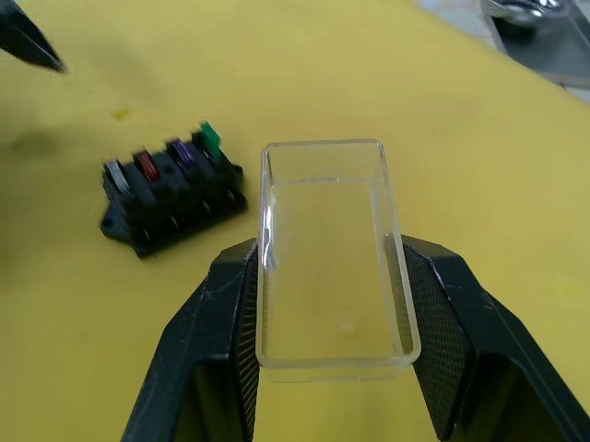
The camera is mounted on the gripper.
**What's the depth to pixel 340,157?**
11.2cm.

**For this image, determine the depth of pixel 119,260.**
17.5cm.

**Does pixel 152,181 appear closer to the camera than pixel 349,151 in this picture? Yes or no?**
No.

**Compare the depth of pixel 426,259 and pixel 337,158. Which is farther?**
Pixel 337,158.

